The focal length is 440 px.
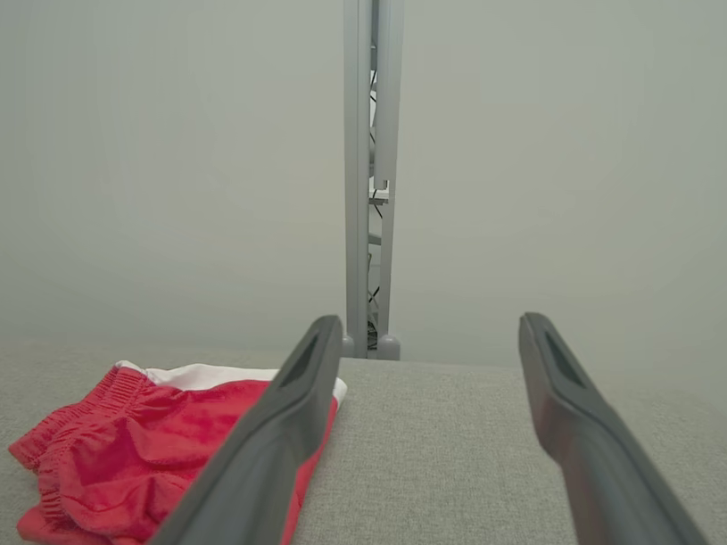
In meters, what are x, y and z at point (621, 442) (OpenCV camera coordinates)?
(0.040, 0.027, 0.065)

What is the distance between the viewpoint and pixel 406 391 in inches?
14.59

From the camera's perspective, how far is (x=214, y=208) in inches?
26.81

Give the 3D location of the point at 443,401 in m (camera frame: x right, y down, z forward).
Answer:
(0.065, 0.105, 0.356)

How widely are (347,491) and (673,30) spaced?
656mm

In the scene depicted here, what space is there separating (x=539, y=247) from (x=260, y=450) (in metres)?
0.64

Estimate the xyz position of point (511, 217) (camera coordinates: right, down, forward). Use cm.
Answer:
(22.0, -8.2, 63.4)

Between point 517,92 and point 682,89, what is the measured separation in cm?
22.6

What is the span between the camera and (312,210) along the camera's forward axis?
2.192ft

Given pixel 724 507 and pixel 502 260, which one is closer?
pixel 724 507

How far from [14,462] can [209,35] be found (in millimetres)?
529

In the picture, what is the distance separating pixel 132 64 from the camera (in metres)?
0.62

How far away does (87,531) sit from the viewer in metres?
0.23

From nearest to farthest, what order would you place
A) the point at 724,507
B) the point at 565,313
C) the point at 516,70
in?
the point at 724,507
the point at 516,70
the point at 565,313

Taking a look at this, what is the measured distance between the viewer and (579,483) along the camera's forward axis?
67 millimetres

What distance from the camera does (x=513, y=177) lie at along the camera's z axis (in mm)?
614

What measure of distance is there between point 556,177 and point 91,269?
0.72 meters

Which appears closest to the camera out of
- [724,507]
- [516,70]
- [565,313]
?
[724,507]

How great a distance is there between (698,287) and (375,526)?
0.65 m

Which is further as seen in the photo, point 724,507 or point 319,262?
point 319,262

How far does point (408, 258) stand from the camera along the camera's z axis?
26.94 inches

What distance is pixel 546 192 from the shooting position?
613mm
